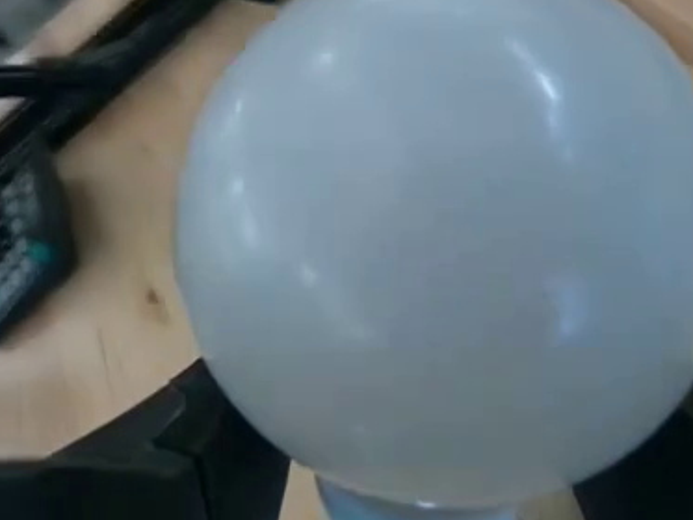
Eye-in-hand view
Q: The lightbulb at (456, 201) is how far from the camera, in m? A rough figure will do.
A: 0.05 metres
Q: distance camera the spot at pixel (101, 301)
Report lengths in m. A rough figure will do.
A: 0.44 metres
Q: Is the spot at pixel (556, 454) further away from the camera than the spot at pixel (125, 67)?
A: no
Q: How much is the distance from the spot at pixel (586, 13) to the lightbulb at (456, 201), in m? A rough figure will do.
A: 0.03 metres
Q: Guess how far the spot at pixel (530, 312) is from the lens. Report lengths in m. A rough figure will do.
A: 0.05 metres
